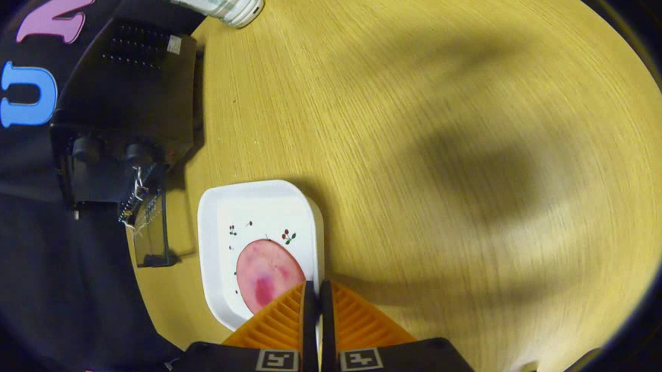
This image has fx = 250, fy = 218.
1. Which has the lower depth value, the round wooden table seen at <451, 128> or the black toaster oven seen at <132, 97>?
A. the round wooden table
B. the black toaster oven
A. the round wooden table
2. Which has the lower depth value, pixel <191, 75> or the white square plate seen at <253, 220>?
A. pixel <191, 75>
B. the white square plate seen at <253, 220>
B. the white square plate seen at <253, 220>
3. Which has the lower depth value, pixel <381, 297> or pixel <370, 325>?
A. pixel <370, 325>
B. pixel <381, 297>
A. pixel <370, 325>
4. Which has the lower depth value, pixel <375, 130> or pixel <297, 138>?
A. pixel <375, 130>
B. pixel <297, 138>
A. pixel <375, 130>
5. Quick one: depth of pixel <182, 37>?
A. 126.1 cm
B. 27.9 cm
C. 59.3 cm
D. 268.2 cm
B. 27.9 cm
